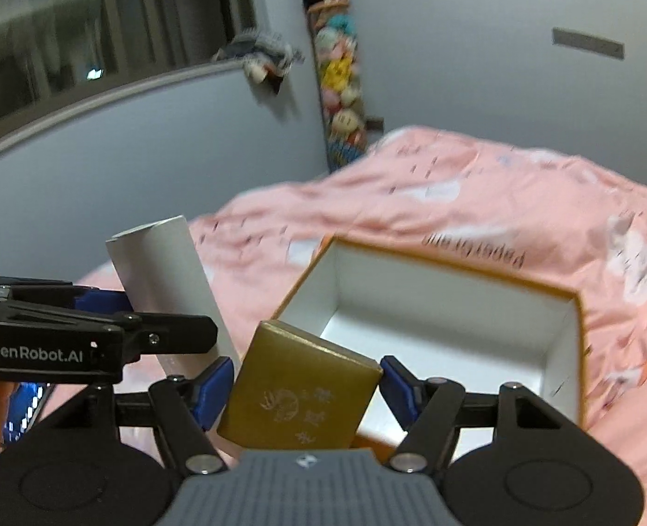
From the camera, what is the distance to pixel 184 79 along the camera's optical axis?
4.216 ft

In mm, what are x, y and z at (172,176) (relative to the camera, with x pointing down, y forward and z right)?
(-382, 1372, -644)

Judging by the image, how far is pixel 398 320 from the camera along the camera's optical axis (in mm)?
448

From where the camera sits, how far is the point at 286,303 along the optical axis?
34.5 centimetres

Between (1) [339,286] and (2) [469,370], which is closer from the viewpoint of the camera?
(2) [469,370]

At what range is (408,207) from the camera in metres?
0.624

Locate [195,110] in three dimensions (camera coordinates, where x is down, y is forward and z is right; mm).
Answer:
(-691, 1378, -562)

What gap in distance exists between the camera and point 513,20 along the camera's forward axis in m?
1.309

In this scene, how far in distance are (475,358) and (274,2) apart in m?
2.038

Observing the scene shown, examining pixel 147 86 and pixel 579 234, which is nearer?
pixel 579 234

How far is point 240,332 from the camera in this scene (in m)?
0.395

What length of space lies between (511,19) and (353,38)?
95.3 cm

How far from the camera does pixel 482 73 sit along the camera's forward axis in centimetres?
158.4

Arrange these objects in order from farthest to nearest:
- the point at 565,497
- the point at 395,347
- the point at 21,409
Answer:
the point at 395,347
the point at 21,409
the point at 565,497

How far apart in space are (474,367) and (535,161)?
0.754m

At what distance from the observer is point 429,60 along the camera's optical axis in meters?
1.704

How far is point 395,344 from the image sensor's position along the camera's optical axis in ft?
1.378

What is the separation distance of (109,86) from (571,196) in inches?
60.81

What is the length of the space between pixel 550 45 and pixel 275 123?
1611mm

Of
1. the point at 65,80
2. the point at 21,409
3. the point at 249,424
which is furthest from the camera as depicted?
the point at 65,80

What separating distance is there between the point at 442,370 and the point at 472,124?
183.0 cm

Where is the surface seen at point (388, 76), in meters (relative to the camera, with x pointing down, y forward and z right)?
(-1.145, 1.891, 0.408)

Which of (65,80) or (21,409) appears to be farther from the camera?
(65,80)
